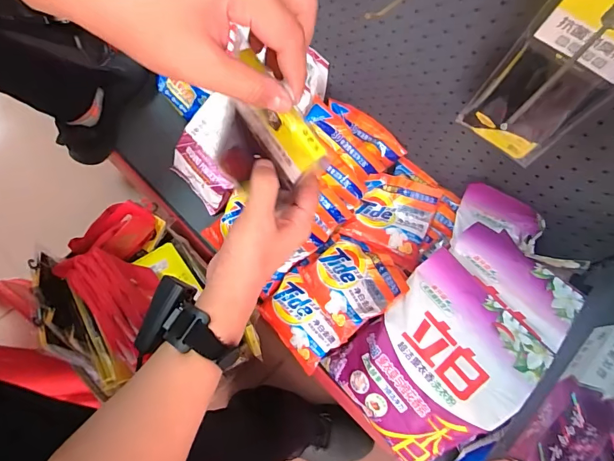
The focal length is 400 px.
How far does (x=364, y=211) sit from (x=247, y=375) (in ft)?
1.45

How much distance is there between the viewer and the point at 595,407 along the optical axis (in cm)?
42.6

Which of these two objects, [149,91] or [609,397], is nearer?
[609,397]

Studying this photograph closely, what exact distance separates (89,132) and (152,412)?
0.68m

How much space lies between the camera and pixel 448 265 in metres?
0.67

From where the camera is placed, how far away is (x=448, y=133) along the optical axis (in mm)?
668

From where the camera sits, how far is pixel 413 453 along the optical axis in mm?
646

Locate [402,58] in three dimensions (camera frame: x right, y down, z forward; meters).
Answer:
(0.150, -0.269, 0.632)

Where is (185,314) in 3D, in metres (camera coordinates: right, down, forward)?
(-0.102, 0.071, 0.340)

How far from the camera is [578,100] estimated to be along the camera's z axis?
16.71 inches

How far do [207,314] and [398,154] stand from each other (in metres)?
0.56

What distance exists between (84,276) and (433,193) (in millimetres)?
624

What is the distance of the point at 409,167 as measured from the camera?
0.79 meters

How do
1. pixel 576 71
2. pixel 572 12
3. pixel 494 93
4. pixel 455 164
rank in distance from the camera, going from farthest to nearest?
pixel 455 164 > pixel 494 93 > pixel 576 71 > pixel 572 12

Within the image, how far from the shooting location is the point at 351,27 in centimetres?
66.9

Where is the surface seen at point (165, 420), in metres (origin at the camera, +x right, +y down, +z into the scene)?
(-0.107, 0.143, 0.304)

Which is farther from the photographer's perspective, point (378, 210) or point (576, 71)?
point (378, 210)

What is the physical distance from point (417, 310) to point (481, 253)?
138 mm

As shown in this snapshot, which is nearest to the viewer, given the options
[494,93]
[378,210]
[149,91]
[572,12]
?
[572,12]

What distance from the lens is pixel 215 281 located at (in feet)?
1.12

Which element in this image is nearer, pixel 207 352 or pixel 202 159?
pixel 207 352

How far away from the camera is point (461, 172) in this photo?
0.71 m

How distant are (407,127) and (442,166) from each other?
96 millimetres
